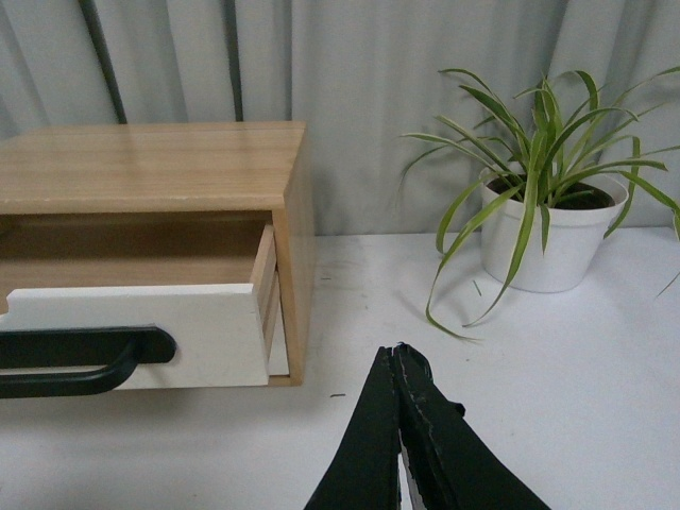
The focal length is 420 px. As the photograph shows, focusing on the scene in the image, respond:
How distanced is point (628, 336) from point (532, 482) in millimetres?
256

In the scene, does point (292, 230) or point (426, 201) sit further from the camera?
point (426, 201)

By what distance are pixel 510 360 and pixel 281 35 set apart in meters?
0.483

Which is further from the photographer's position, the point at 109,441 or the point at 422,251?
the point at 422,251

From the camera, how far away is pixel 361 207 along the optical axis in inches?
27.00

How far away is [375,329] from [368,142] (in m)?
0.279

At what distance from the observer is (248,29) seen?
52.4cm

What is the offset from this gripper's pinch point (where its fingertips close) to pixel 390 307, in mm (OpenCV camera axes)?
(57, 39, 450)

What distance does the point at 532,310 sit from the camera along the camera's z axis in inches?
21.28

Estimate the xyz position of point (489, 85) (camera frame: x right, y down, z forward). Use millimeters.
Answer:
(206, -242, 582)

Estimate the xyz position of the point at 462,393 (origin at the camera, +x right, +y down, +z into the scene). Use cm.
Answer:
(12.4, 13.6, 42.9)

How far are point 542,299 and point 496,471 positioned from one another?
55.4 centimetres

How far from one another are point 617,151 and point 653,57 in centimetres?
12.0

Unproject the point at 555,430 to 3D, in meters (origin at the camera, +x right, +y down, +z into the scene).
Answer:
(0.200, 0.160, 0.392)

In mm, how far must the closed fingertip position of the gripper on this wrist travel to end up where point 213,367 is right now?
194

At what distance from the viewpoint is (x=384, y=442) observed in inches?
2.73

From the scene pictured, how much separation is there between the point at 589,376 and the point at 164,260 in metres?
0.452

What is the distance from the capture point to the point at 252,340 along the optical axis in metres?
0.258

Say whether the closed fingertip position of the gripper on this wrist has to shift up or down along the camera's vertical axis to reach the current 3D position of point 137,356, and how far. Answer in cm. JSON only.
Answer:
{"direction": "down", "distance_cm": 3.4}

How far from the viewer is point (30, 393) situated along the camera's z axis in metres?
0.226

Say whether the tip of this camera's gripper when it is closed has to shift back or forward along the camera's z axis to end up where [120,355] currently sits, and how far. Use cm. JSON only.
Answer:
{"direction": "forward", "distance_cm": 13.9}

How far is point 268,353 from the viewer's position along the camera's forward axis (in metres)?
0.283

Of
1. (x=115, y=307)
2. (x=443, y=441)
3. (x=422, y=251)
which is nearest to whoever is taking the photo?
(x=443, y=441)

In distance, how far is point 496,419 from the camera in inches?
15.88

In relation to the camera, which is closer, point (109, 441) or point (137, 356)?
point (137, 356)

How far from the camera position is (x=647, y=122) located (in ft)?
1.912

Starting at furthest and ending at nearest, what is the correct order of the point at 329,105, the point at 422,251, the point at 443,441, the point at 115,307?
the point at 422,251
the point at 329,105
the point at 115,307
the point at 443,441
